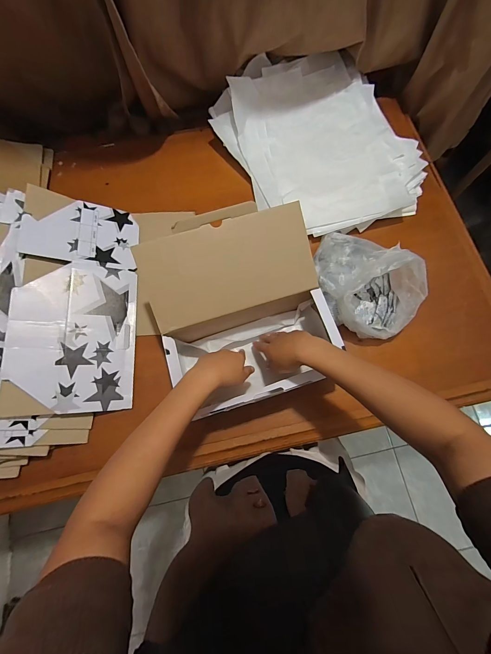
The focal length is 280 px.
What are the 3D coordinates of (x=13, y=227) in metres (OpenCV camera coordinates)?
(-0.414, -0.179, 0.503)

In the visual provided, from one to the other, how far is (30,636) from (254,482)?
0.743 feet

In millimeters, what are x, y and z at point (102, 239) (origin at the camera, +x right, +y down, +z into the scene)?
(-292, -180, 575)

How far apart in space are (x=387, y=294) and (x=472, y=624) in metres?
0.483

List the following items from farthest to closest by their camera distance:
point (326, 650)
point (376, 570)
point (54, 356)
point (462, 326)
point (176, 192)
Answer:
point (176, 192), point (462, 326), point (54, 356), point (376, 570), point (326, 650)

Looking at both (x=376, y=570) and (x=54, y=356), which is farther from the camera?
(x=54, y=356)

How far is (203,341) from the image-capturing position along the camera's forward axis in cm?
54.4

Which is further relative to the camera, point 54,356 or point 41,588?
point 54,356

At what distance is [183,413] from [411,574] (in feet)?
0.811

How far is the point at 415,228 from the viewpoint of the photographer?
24.96 inches

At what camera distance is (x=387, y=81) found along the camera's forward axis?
748mm

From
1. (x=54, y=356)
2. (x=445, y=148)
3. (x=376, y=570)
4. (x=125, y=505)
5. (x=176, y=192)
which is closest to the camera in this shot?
(x=376, y=570)

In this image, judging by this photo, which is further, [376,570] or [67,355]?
[67,355]

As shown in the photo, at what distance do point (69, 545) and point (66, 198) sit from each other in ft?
1.904

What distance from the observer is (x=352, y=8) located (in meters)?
0.524

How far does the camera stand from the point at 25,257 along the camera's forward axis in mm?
511

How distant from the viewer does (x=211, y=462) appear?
0.509 m

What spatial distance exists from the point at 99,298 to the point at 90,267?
6.2cm

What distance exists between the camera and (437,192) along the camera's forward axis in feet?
2.082

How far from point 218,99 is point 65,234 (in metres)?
0.468

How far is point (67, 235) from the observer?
544 millimetres

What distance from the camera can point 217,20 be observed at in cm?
53.0

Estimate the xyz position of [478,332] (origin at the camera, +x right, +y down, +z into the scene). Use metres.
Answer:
(0.469, 0.011, 0.567)
